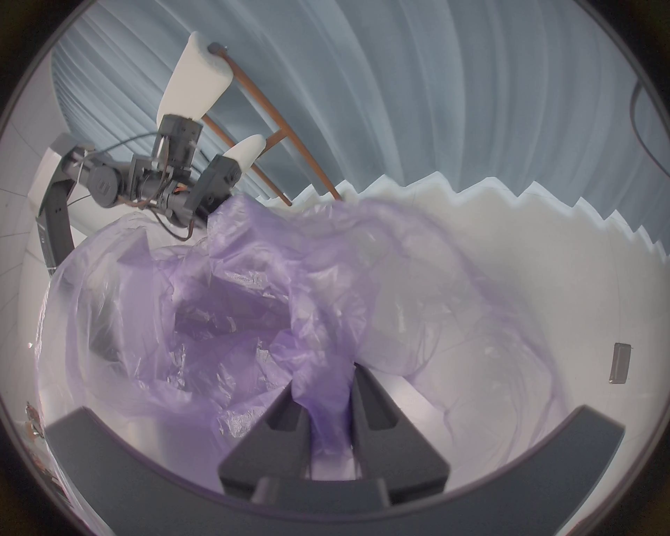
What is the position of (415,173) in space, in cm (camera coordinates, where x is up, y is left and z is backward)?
(35.5, -30.4, -59.0)

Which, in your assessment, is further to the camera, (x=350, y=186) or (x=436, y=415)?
(x=350, y=186)

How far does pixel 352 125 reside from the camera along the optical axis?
51.0 cm

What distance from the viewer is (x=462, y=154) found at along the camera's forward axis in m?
0.392

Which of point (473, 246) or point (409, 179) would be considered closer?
point (473, 246)

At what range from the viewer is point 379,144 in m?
0.542

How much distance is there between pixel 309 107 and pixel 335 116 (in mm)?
89

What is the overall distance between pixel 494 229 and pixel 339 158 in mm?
595

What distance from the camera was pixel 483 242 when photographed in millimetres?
445

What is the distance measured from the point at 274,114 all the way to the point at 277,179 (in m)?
0.394

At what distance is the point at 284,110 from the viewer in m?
0.477

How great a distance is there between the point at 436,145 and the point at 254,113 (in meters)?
0.681

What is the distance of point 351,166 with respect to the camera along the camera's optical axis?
2.121 ft

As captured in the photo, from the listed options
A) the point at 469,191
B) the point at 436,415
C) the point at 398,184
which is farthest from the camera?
the point at 398,184

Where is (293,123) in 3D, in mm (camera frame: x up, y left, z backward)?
(516, 146, -523)

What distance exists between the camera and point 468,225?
48.5cm

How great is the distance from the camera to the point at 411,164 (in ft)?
1.819

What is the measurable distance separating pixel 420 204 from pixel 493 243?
28.4 centimetres

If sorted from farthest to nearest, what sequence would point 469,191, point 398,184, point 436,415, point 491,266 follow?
point 398,184
point 469,191
point 491,266
point 436,415

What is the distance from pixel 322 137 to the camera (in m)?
0.566

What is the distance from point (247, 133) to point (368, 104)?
510 millimetres

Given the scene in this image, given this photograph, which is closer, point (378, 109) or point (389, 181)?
point (378, 109)

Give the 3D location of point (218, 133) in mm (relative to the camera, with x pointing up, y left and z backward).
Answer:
(551, 469, -542)
